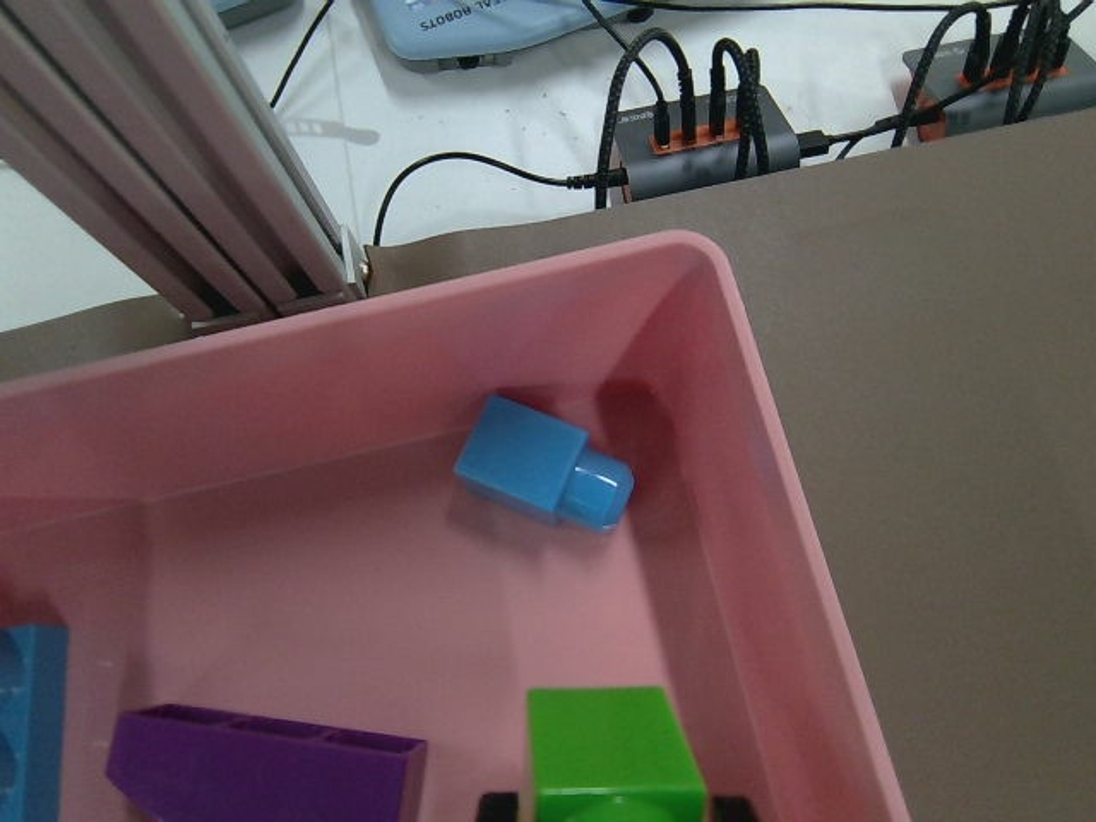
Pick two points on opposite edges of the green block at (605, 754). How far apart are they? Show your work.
True size ≈ 3.0 cm
Endpoints: (531, 754), (690, 754)
Size in the image = 690 − 531 = 159 px
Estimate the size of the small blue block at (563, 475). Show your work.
True size ≈ 5.8 cm
Endpoints: (471, 437), (626, 501)
Size in the image = √((626 − 471)² + (501 − 437)²) = 168 px
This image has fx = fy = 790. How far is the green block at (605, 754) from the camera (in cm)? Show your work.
Depth = focal length × true size / size in the image = 790 × 3.0 / 159 = 14.9 cm
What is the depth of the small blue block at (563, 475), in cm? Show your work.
Depth = focal length × true size / size in the image = 790 × 5.8 / 168 = 27.3 cm
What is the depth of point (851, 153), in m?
0.45
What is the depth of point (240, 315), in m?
0.30
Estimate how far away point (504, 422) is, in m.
0.28
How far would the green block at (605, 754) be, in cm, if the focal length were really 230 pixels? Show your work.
Depth = focal length × true size / size in the image = 230 × 3.0 / 159 = 4.3 cm
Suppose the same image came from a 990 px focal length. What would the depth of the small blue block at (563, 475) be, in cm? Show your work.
Depth = focal length × true size / size in the image = 990 × 5.8 / 168 = 34.2 cm
